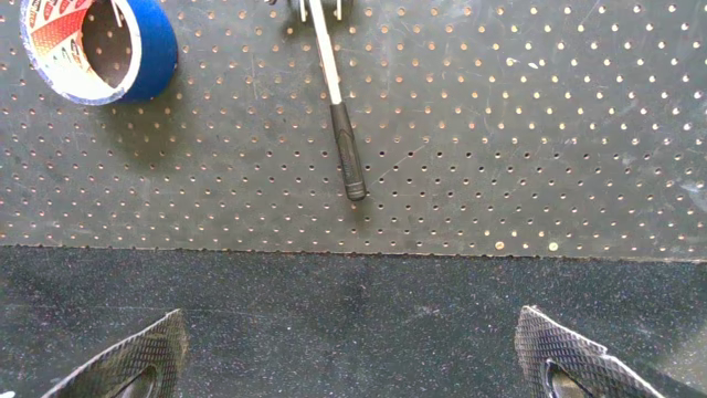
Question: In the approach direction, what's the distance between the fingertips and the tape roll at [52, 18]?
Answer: Approx. 0.234 metres

